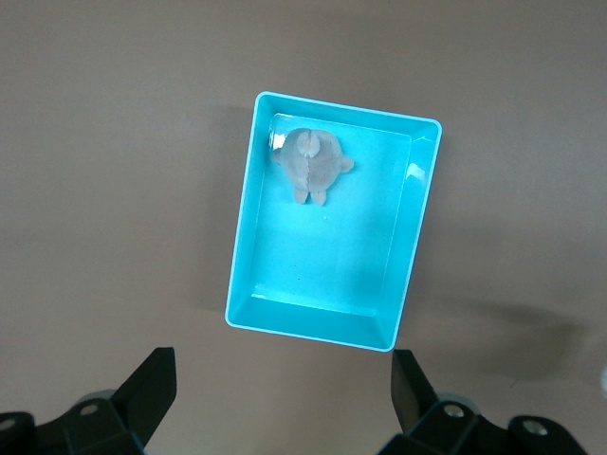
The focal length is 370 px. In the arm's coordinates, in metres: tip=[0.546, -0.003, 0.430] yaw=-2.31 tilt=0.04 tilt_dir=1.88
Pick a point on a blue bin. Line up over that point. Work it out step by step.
Blue bin: pixel (245, 246)
Spot straight below the gripper: (305, 237)
Error right in the picture ≈ -0.088 m
Error up in the picture ≈ -0.006 m
Picture right, in the arm's axes = (cos(yaw), sin(yaw)) = (cos(-2.31), sin(-2.31)) = (-0.674, -0.739)
Picture up, in the arm's axes = (-sin(yaw), cos(yaw)) = (0.739, -0.674)
Move = error right × picture right + error up × picture up = -0.088 × (-0.674, -0.739) + (-0.006) × (0.739, -0.674) = (0.055, 0.069) m
Target = tip + move = (0.546, -0.003) + (0.055, 0.069) = (0.601, 0.066) m
Distance to move = √(0.055² + 0.069²) = 0.088 m
Lined up before the move (within 0.02 m)? 0.088 ≥ 0.02, so no
